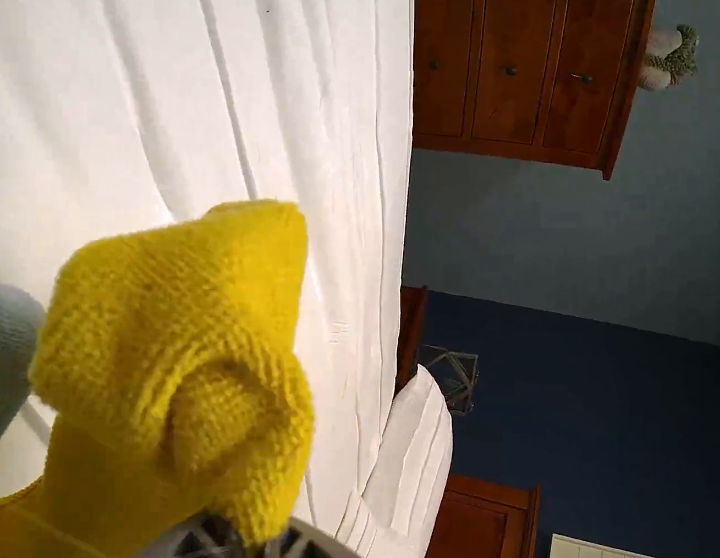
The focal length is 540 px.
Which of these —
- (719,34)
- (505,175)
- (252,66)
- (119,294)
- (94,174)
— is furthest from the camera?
(505,175)

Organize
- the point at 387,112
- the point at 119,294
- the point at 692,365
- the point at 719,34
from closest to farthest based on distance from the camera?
the point at 119,294 < the point at 387,112 < the point at 719,34 < the point at 692,365

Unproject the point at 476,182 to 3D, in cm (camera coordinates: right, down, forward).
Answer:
(49.6, -41.5, 242.5)

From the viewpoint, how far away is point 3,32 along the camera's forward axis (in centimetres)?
18.2

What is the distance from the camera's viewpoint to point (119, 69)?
252 millimetres

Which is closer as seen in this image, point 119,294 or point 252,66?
point 119,294

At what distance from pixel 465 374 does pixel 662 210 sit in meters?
1.050

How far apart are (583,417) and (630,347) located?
1.728ft

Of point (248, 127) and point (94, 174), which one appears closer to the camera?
point (94, 174)

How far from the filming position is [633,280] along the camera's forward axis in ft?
8.375

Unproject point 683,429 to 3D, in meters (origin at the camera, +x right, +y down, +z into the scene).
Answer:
(1.405, 0.606, 2.295)

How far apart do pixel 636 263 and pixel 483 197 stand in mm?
742

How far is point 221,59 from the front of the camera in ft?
1.092

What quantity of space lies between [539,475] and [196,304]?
2276mm

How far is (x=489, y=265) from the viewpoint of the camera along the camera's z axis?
270.3 cm

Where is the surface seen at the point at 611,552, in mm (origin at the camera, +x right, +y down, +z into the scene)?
(955, 970, 1890)

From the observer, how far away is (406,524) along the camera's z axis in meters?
1.275

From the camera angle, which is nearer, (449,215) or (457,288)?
(449,215)

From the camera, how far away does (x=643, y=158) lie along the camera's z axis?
2165 mm

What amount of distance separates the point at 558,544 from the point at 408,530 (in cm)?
94.8

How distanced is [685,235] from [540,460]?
110.5cm

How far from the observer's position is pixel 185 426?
99 mm

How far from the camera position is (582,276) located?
2608mm
